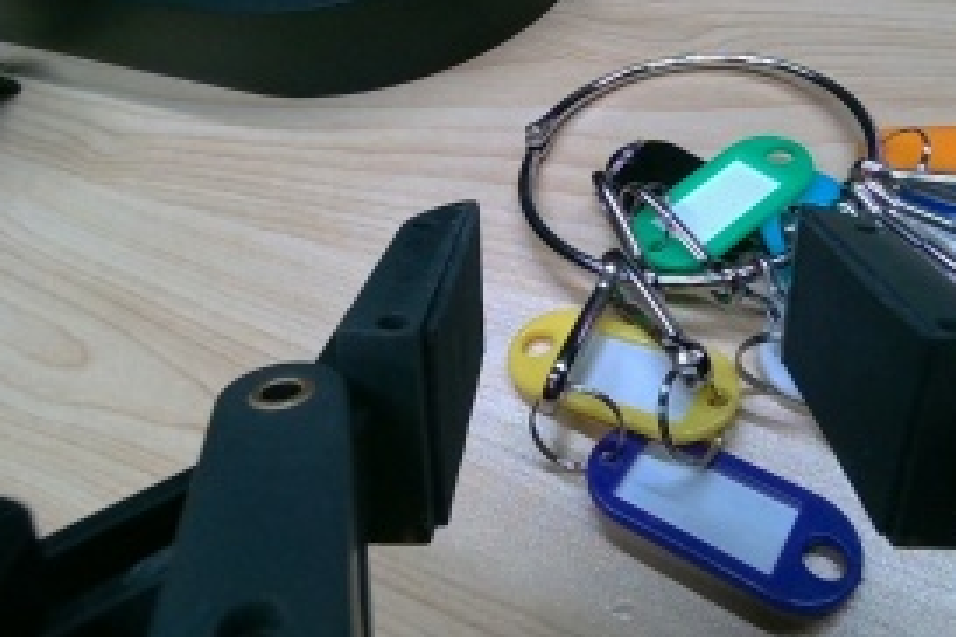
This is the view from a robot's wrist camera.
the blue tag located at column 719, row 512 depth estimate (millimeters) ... 128
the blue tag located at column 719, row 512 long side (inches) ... 1.8
